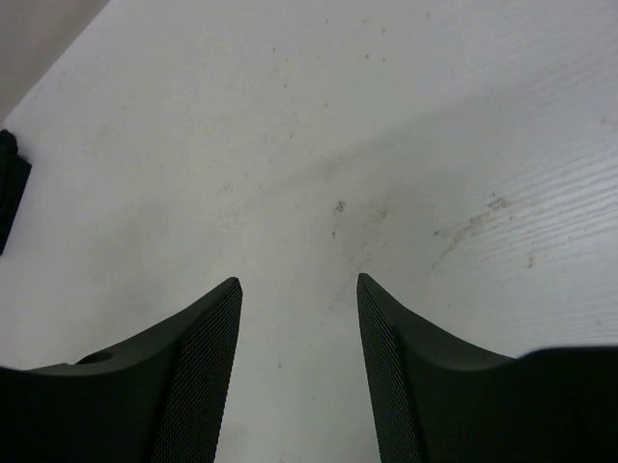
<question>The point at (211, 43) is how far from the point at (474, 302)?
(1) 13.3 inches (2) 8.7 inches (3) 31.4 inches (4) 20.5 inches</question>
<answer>1</answer>
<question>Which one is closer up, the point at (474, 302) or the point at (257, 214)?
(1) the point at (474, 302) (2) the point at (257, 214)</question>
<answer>1</answer>
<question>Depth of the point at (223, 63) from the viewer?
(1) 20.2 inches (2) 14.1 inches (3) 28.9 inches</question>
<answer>2</answer>
